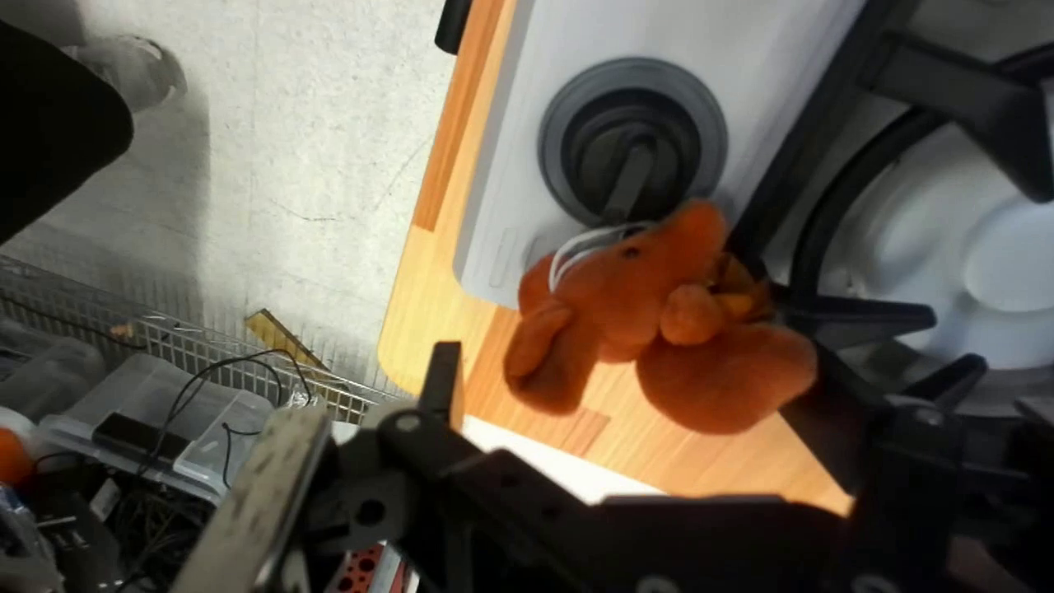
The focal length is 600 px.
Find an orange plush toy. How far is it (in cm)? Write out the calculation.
Location: (656, 303)
Opposite edges: (514, 394), (767, 296)
Apparent size = √((767 - 514)² + (394 - 296)²) = 271 px
Actual size ≈ 6.7 cm
Distance = focal length · actual size / apparent size = 600 · 6.7 / 271 = 14.8 cm
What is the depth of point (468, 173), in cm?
18.6
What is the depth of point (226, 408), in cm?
95.8
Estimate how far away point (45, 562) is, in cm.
87.2
